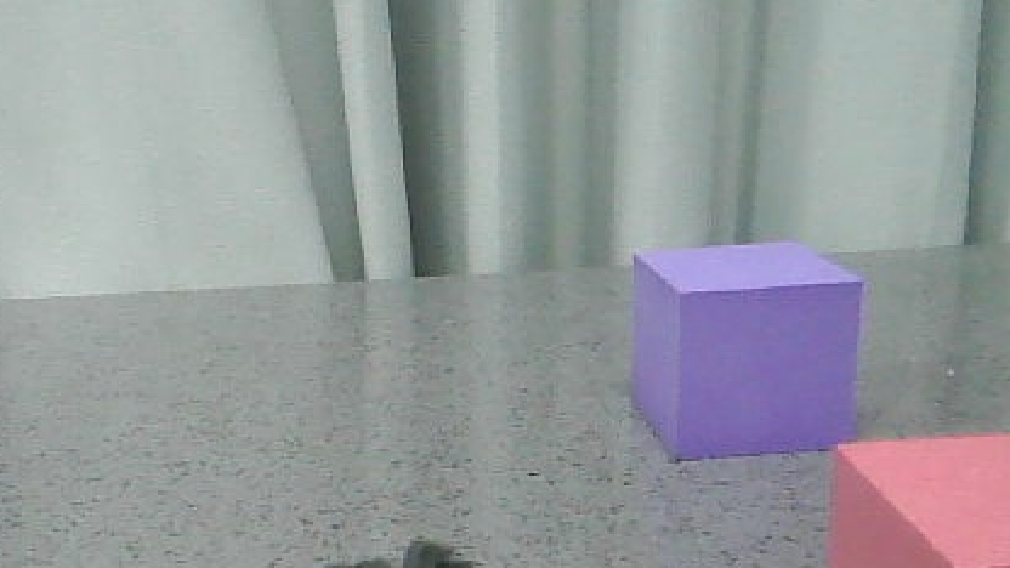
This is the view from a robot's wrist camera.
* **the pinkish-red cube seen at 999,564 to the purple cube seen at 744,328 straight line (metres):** 0.185
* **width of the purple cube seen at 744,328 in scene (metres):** 0.078
